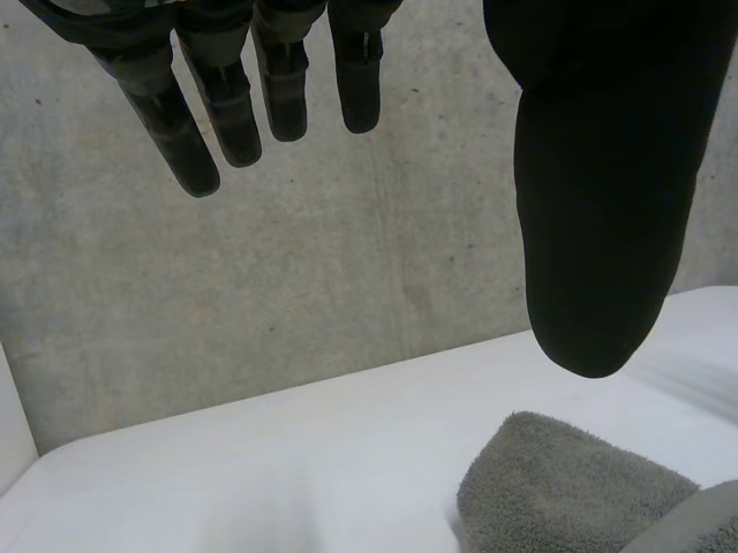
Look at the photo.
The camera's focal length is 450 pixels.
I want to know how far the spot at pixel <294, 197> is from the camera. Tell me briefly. About 68.1 centimeters from the camera.
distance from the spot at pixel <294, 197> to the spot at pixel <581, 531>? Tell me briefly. ~55.4 centimeters
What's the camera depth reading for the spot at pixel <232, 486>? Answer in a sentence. The spot at pixel <232, 486> sits about 48.2 centimeters away.
